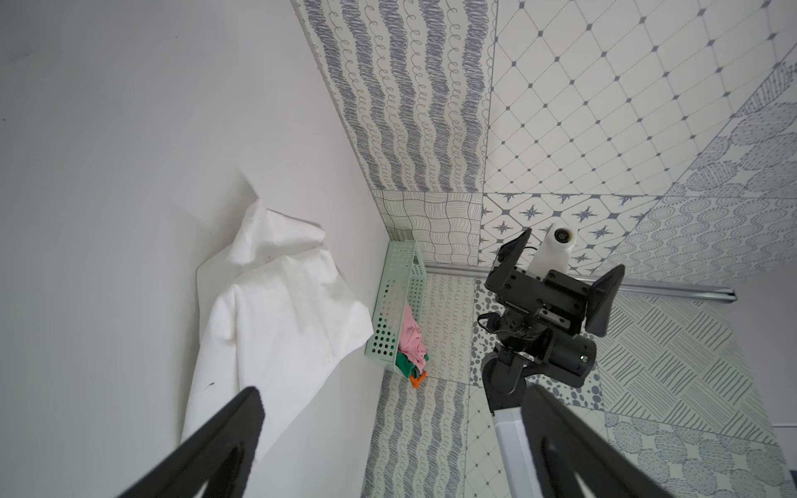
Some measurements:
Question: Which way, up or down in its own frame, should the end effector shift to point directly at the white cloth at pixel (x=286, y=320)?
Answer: Down

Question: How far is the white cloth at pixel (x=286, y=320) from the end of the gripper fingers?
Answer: About 24.8 centimetres

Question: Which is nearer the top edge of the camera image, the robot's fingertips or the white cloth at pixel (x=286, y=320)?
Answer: The white cloth at pixel (x=286, y=320)

